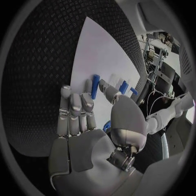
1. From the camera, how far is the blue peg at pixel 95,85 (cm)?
13.2 cm
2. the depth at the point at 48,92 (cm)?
8.6 cm
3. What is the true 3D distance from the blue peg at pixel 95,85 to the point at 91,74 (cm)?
2.4 cm
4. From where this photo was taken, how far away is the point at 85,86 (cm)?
12.6 cm
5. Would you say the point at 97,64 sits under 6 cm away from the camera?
Nope
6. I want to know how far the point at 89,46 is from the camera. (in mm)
87 mm
